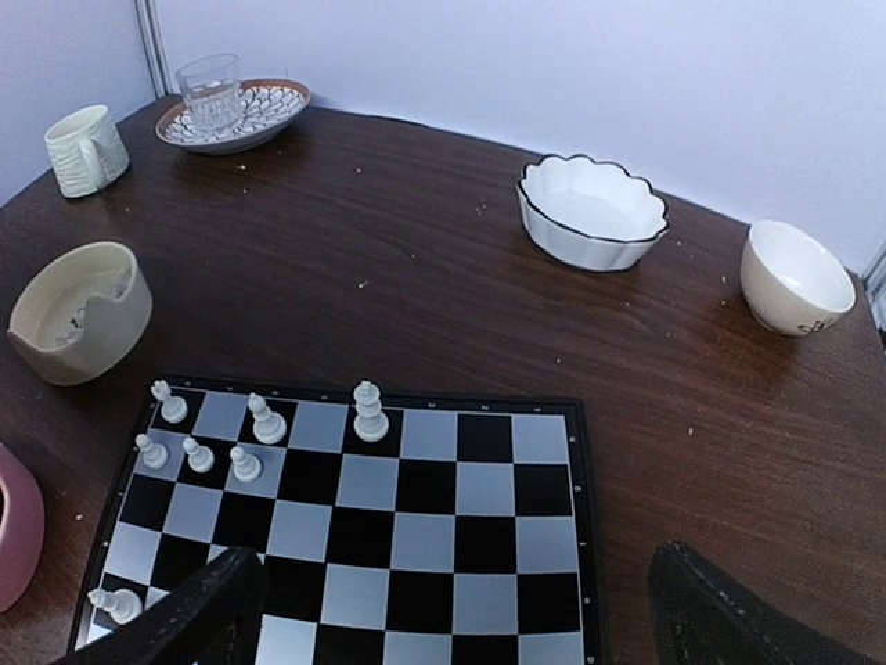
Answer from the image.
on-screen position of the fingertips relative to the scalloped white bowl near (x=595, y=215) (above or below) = below
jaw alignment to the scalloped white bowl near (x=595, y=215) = right by 138 millimeters, up by 15 millimeters
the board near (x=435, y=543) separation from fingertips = 139 millimeters
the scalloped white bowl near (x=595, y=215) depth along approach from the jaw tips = 377 millimeters
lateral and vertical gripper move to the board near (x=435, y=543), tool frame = left by 9 millimeters, down by 101 millimeters
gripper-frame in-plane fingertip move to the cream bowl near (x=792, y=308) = right by 273 millimeters, down by 22 millimeters
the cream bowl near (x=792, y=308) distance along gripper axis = 228 millimeters
